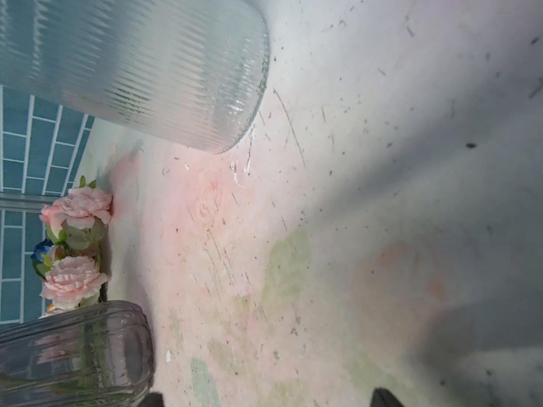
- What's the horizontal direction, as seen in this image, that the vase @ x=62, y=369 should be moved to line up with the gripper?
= right
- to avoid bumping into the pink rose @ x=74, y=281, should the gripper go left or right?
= right
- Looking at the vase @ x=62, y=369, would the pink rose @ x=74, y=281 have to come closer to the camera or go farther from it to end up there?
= closer
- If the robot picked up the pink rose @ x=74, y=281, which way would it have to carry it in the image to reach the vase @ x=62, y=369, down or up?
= down
